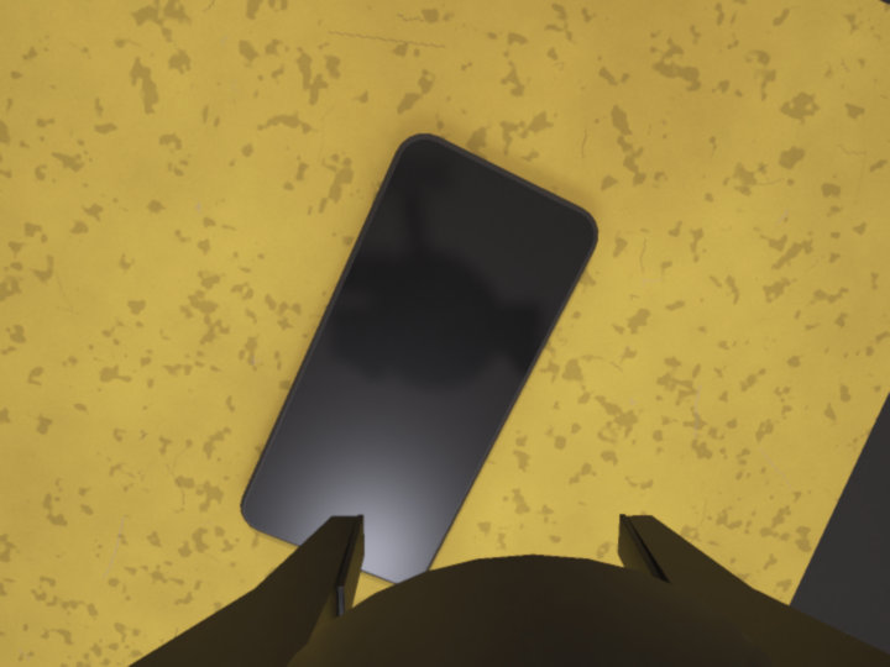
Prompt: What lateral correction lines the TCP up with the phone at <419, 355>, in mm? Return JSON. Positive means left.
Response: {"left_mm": 20}

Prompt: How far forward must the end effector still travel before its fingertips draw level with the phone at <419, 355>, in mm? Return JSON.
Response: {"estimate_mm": 73}

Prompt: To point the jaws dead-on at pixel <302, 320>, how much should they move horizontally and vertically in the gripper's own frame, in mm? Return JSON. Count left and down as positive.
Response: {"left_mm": 62, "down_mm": -39}

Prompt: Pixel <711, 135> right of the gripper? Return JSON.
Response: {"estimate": true}

